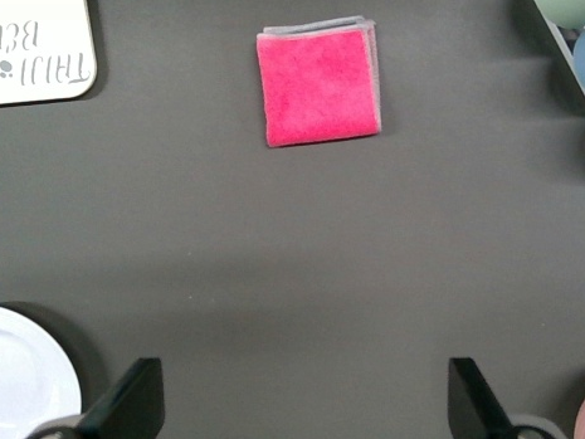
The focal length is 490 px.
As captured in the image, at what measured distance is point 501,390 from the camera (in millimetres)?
558

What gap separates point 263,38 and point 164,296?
31.5 cm

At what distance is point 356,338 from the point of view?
568 mm

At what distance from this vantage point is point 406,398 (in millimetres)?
575

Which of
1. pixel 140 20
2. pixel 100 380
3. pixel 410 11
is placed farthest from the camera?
pixel 100 380

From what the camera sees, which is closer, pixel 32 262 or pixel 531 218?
pixel 531 218

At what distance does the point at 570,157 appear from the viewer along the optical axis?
497mm

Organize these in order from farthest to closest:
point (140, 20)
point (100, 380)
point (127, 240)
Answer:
point (100, 380) → point (127, 240) → point (140, 20)

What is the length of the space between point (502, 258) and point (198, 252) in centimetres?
34.4

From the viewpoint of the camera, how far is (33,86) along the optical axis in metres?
0.553

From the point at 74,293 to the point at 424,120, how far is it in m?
0.454

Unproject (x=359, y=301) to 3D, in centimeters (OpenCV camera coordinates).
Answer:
(7.7, 9.4, 55.9)

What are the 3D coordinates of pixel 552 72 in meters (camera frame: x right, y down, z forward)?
(0.272, -0.154, 0.482)

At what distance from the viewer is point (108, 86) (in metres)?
0.545

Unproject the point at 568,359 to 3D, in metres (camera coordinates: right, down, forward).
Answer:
(0.317, 0.161, 0.540)

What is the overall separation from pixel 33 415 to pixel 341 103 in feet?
1.745

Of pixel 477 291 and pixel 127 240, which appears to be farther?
pixel 127 240

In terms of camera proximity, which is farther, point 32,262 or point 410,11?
point 32,262

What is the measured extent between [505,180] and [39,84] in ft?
1.713

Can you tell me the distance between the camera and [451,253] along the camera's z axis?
0.534 metres

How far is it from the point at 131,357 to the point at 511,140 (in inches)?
20.02

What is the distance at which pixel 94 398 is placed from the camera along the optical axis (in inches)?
24.70

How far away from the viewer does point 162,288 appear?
58.6cm
